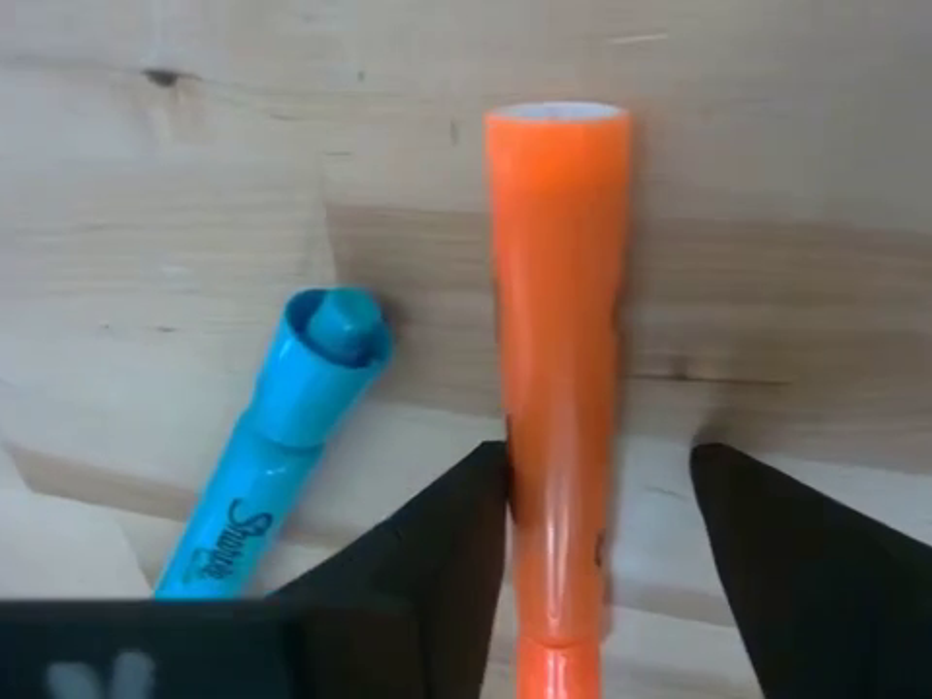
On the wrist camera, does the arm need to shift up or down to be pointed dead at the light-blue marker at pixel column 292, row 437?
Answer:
Up
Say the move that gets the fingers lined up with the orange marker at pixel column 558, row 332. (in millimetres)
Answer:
Left 9 mm, up 30 mm
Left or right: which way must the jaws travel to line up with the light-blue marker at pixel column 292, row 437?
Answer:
Left
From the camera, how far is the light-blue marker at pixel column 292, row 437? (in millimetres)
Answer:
94 mm
